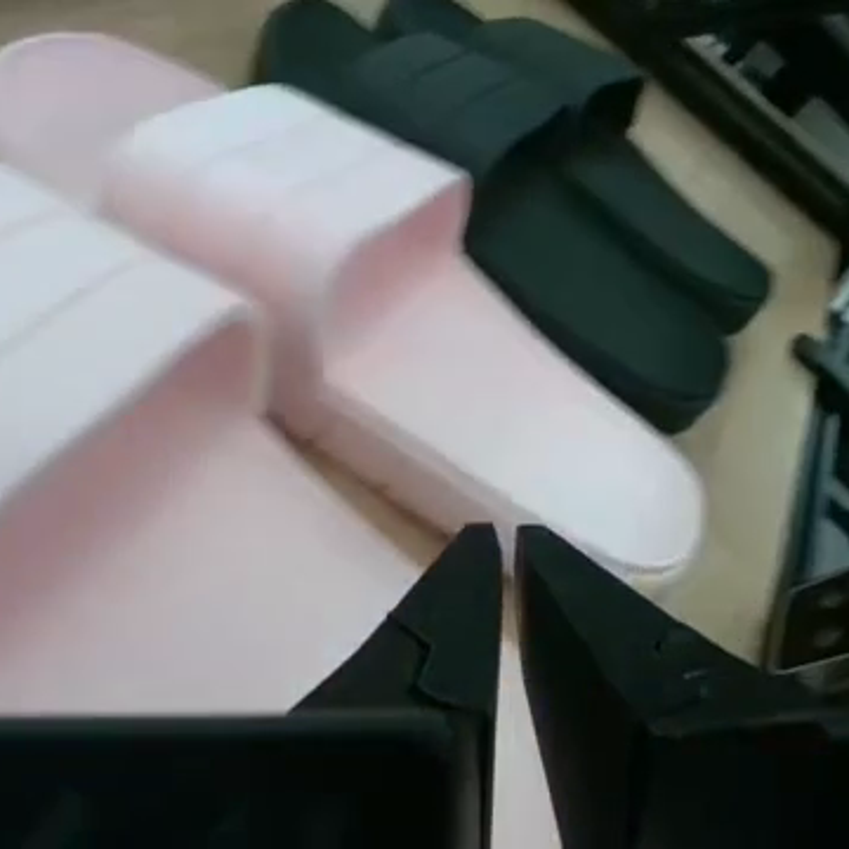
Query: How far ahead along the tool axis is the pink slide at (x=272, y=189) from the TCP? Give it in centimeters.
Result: 11.7 centimeters.
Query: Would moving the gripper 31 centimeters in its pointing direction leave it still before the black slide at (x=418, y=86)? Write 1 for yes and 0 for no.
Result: 0
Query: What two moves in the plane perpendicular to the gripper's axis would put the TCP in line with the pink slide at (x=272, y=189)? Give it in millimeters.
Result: Left 56 millimeters; up 46 millimeters.
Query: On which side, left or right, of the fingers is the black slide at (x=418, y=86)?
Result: Left.
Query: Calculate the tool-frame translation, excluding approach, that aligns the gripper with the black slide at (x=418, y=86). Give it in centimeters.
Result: Left 2.0 centimeters; up 7.9 centimeters.
